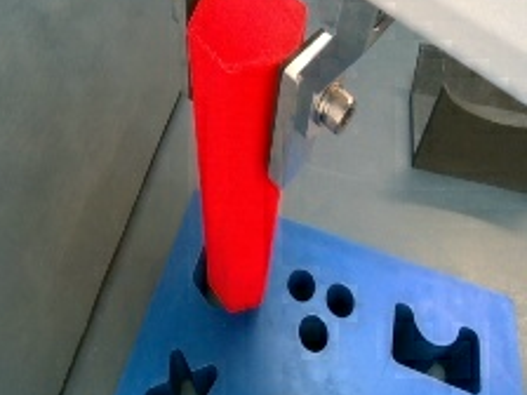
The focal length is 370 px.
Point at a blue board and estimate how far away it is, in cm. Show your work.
Pixel: (387, 370)
Edges: (137, 344), (516, 344)
Size in the image = 516 - 137 = 379 px
Actual size ≈ 23.8 cm
Depth = focal length · actual size / size in the image = 370 · 23.8 / 379 = 23.2 cm
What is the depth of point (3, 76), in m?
0.285
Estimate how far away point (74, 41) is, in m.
0.334
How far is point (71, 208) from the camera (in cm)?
30.5
